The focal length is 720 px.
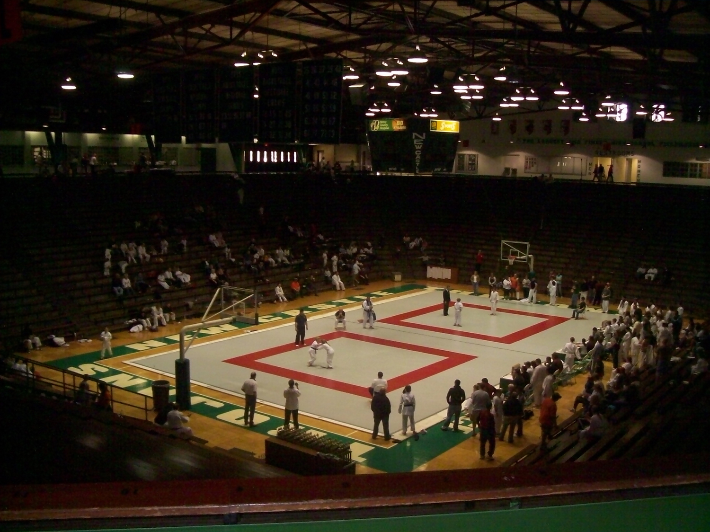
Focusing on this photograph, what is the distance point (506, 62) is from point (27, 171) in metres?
26.6

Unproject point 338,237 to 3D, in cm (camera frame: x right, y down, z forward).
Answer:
(-88, -149, 3731)

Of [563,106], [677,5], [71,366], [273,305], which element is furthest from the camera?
[563,106]

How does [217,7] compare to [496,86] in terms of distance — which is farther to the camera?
[496,86]

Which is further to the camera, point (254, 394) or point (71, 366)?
point (71, 366)

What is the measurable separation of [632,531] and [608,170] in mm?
41176

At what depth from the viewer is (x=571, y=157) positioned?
44.5 metres

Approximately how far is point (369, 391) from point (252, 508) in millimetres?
12818

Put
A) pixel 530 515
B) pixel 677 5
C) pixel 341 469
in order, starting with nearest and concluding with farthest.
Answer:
pixel 530 515 < pixel 341 469 < pixel 677 5

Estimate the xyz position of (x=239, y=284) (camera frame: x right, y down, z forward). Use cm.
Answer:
(-484, 76, 2995)

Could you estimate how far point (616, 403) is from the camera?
1438 cm

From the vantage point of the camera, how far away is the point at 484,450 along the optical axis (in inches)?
561

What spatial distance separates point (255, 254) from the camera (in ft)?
104

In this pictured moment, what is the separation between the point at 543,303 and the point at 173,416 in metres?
21.3

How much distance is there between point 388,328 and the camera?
26.0m

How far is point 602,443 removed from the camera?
38.9 ft

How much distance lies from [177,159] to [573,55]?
2999 centimetres

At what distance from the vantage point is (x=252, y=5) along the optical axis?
1884 cm

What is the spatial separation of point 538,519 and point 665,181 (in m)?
42.2

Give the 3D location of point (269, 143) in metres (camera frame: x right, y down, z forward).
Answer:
(-2.33, -3.35, 19.55)

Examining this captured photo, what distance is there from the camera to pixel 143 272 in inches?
1083

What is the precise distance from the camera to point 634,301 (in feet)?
95.0

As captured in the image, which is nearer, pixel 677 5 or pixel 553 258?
pixel 677 5
